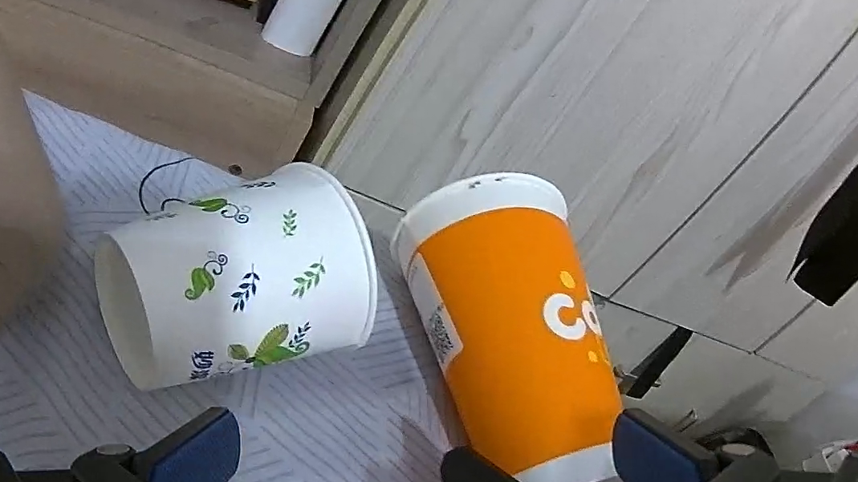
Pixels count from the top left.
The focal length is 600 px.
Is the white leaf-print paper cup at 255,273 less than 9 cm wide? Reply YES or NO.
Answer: YES
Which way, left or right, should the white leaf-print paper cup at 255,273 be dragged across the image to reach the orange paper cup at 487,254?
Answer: right
